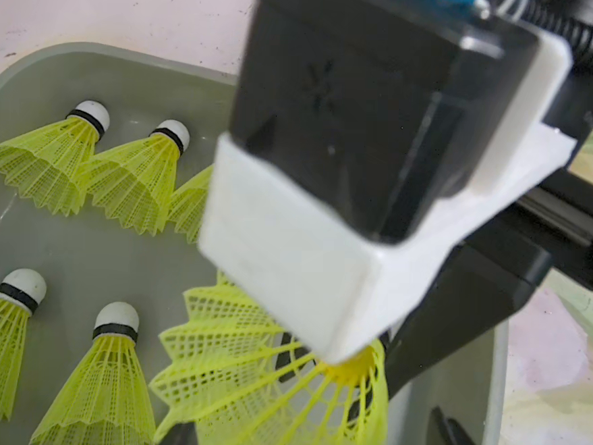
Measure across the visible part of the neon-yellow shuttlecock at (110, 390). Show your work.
Actual size ≈ 4.9 cm
Edge pixels: (73, 370), (152, 413)
Apparent size = √((152 - 73)² + (413 - 370)²) = 90 px
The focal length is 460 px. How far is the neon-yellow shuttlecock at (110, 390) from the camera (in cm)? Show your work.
Depth = focal length × actual size / apparent size = 460 × 4.9 / 90 = 25.0 cm
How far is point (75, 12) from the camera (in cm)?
41.1
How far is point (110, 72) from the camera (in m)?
0.331
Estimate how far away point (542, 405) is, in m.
0.302
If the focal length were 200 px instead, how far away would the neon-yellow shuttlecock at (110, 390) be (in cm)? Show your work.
Depth = focal length × actual size / apparent size = 200 × 4.9 / 90 = 10.9 cm
